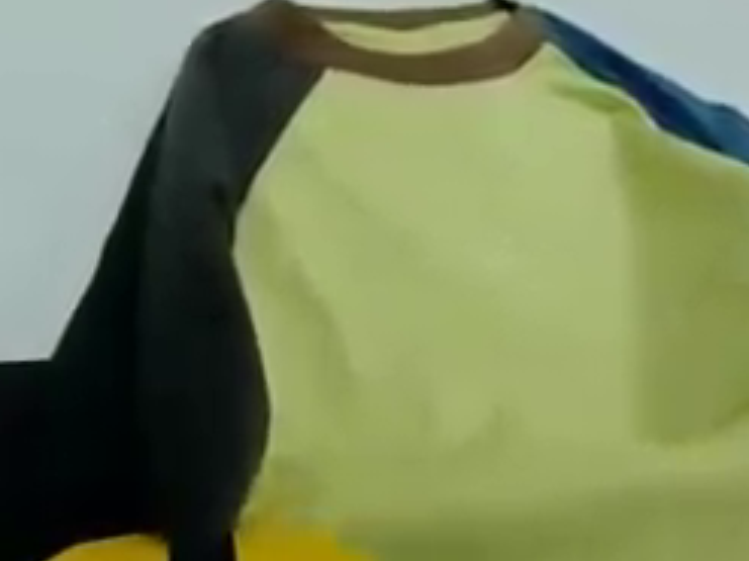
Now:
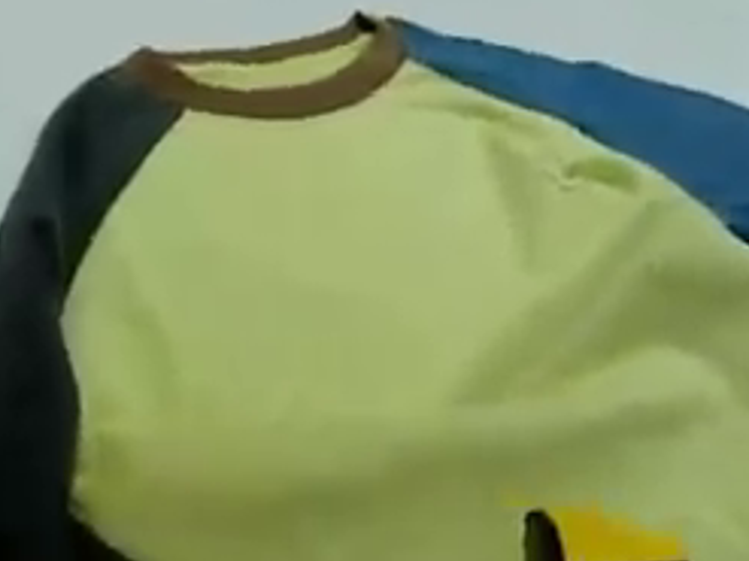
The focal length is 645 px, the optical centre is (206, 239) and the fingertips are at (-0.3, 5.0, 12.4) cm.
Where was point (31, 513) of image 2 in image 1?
[204, 536]
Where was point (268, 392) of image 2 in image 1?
[451, 410]
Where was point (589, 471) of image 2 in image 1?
out of view
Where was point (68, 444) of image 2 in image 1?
[253, 456]
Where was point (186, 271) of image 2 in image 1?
[348, 251]
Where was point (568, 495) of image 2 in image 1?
[748, 556]
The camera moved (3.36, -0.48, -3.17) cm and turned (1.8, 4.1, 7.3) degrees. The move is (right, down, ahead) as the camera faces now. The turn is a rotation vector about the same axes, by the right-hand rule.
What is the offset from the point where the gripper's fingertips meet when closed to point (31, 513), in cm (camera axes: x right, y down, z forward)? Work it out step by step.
Same point in image 1: (204, 536)
Lens distortion: too large to triangulate
Depth by eye ≈ 14.2 cm
Right of the camera ≈ -4.2 cm
Down from the camera ≈ 6.6 cm
From the fingertips = (right, down, depth) − fingertips = (-4.2, 6.6, 14.2) − (-0.3, 5.0, 12.4) = (-3.9, 1.6, 1.8) cm
If I closed now, would that point be between the fingertips? no
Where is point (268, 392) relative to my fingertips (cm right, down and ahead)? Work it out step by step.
Same point in image 1: (451, 410)
Lens distortion: too large to triangulate
Depth by eye ≈ 17.7 cm
Right of the camera = (x − centre x) × depth / focal length = (268 − 206) × 17.7 / 645 = 1.7 cm
Down from the camera = (y − centre y) × depth / focal length = (392 − 239) × 17.7 / 645 = 4.2 cm
From the fingertips = (right, down, depth) − fingertips = (1.7, 4.2, 17.7) − (-0.3, 5.0, 12.4) = (2.0, -0.8, 5.3) cm
If I closed now, would that point be between the fingertips? no
